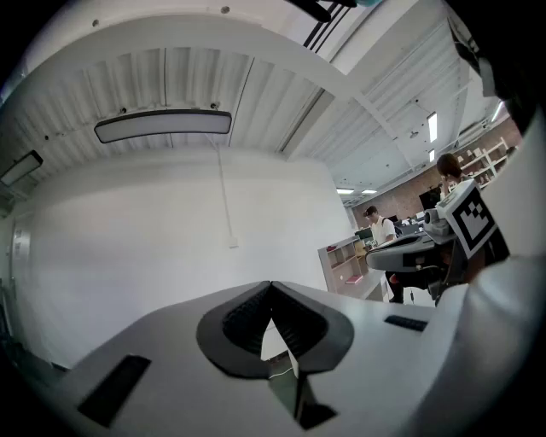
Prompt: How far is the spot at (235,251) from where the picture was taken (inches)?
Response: About 45.1 in.

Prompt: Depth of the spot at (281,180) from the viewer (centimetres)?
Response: About 166.3 cm.

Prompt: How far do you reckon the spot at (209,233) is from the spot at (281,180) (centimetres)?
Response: About 109.5 cm.

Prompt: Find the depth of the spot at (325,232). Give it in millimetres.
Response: About 1664 mm.

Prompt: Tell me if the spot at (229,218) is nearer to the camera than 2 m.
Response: Yes.

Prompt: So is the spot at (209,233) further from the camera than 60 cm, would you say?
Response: Yes.

